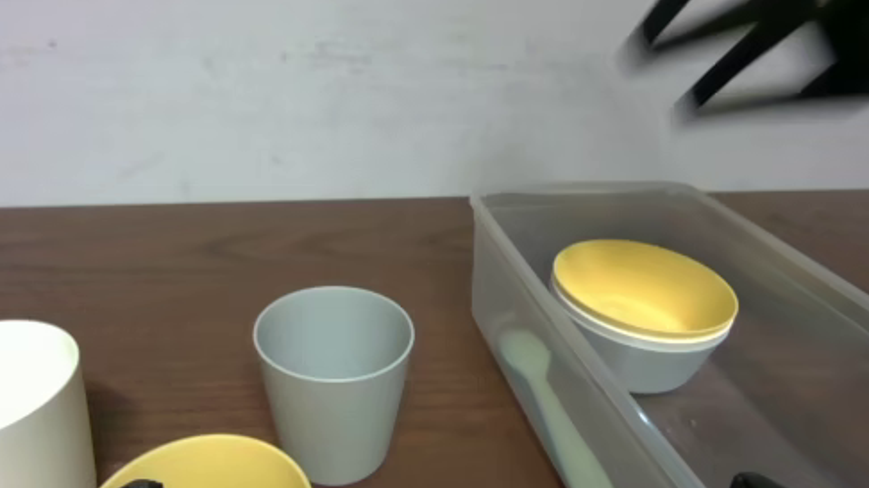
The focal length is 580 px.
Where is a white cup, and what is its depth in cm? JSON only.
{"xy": [13, 454], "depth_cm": 22.5}
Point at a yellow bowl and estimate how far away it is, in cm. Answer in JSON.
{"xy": [637, 285], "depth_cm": 41.9}
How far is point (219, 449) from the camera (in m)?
0.219
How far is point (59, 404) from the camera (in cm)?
23.9
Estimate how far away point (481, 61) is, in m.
0.559
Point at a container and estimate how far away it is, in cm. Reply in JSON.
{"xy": [832, 401], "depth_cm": 33.3}
